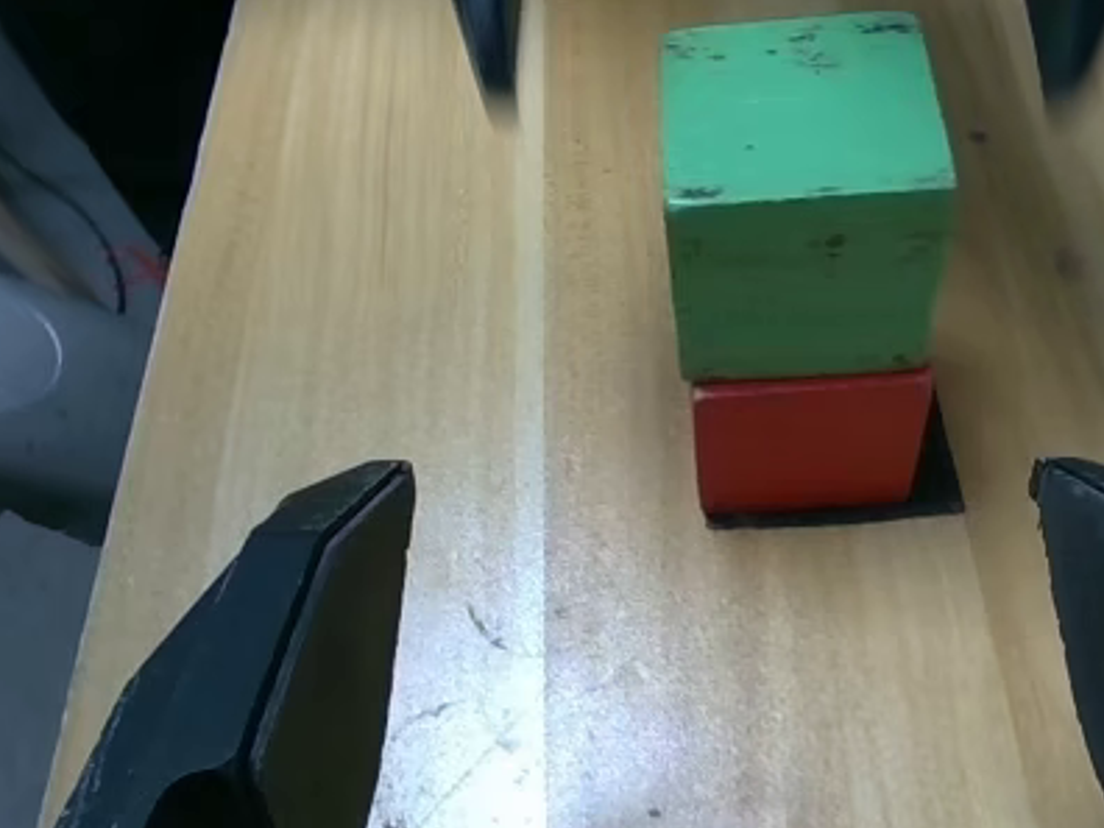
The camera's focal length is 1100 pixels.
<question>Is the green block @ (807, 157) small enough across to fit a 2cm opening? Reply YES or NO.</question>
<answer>NO</answer>
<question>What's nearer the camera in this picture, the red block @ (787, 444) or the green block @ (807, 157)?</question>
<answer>the green block</answer>
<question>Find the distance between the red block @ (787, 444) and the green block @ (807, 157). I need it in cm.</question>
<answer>5.7cm</answer>
